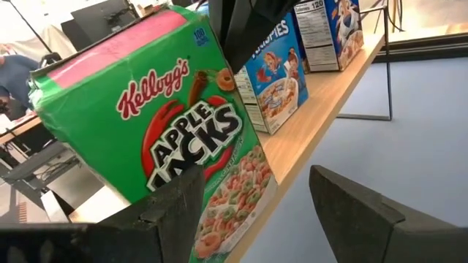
Toward which side of the frame must the pink strip seen at x=158, y=25 be moved to get to the box seen at x=329, y=17? Say left or right.
Answer:
Right
Against the pink strip seen at x=158, y=25, is the box seen at x=329, y=17 nearer to or farther from the camera? Reply closer or farther.
Answer:
Farther
